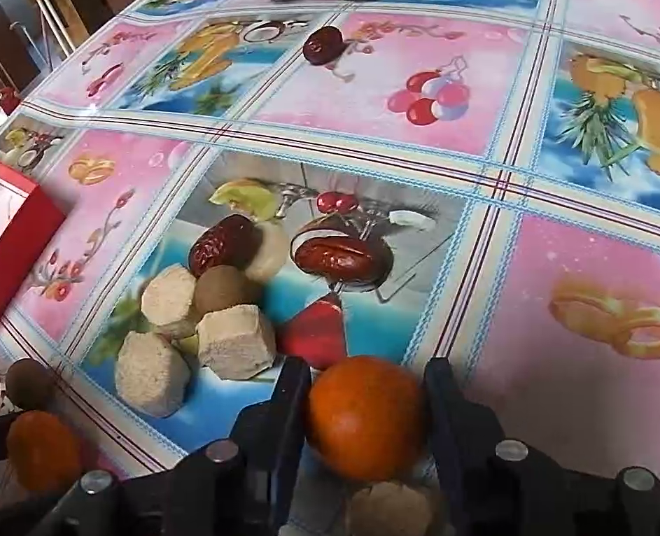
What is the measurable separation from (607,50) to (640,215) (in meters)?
0.132

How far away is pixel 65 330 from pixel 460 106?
0.214 m

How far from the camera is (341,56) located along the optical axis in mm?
235

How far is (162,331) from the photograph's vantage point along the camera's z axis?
0.490 feet

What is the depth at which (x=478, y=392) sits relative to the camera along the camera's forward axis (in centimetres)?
12.0

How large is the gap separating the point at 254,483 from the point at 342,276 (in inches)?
3.19

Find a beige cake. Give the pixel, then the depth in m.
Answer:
(388, 513), 0.096 m

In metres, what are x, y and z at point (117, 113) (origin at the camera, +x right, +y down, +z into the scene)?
(-0.155, -0.109, 0.269)

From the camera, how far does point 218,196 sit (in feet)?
0.628

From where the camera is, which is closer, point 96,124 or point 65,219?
point 65,219

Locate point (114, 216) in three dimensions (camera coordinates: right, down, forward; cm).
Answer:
(-11.4, -2.6, 20.6)

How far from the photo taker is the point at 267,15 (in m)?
0.295

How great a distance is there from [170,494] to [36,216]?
0.203 metres

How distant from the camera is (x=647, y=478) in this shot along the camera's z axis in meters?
0.059

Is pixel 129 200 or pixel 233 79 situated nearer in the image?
pixel 129 200

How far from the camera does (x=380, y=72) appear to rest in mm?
216

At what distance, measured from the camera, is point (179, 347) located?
0.154 m

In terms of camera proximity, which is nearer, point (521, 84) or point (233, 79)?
point (521, 84)
